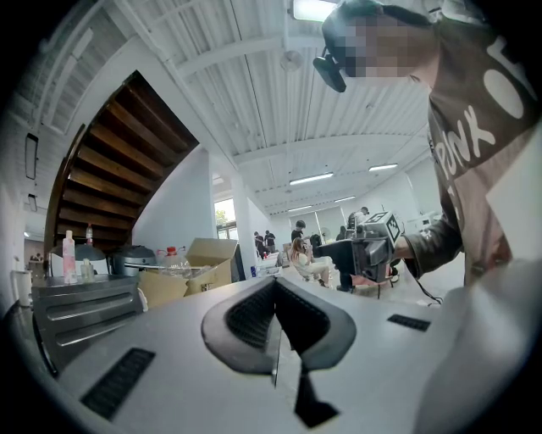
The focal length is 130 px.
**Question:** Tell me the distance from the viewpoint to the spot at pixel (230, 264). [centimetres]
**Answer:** 119.4

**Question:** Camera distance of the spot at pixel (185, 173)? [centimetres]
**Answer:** 163.0

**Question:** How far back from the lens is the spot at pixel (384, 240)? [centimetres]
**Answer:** 21.8

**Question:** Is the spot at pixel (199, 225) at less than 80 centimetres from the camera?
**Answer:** No.

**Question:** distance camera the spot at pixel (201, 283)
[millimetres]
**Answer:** 738

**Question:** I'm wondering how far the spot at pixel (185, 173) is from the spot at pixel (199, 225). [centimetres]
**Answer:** 83.9

